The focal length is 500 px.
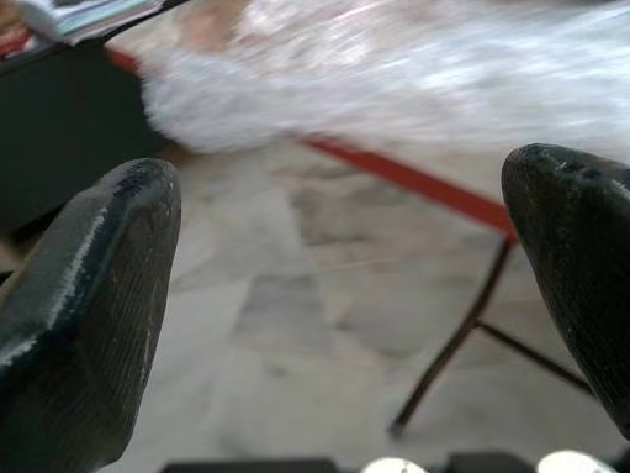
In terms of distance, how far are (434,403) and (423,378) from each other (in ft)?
0.296

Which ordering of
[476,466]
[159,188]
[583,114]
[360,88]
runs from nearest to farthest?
1. [476,466]
2. [159,188]
3. [583,114]
4. [360,88]

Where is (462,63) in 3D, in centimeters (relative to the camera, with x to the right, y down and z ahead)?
(7.3, -8.5, 24.6)

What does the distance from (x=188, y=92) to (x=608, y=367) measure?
271 millimetres

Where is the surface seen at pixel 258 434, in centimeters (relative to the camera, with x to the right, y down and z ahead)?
(-10.1, 35.1, 90.7)

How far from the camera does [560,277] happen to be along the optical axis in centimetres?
8.4

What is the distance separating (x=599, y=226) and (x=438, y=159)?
0.145 m

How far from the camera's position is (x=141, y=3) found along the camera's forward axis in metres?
1.025

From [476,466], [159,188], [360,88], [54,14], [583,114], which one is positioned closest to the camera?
[476,466]

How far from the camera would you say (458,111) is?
0.226m

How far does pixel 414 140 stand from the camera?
223 millimetres

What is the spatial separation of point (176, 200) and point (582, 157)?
71mm

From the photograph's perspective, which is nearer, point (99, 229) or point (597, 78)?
point (99, 229)

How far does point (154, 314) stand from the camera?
0.081m

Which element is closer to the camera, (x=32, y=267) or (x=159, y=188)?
(x=32, y=267)

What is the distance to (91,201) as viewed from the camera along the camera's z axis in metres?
0.070

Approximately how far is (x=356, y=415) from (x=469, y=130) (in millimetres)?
778

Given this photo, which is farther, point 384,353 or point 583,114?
point 384,353

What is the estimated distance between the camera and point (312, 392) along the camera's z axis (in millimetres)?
944

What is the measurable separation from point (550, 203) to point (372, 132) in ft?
0.512

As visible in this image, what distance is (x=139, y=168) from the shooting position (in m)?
0.085

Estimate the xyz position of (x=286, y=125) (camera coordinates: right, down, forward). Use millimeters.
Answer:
(-14, -56, 253)

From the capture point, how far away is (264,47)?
323 millimetres
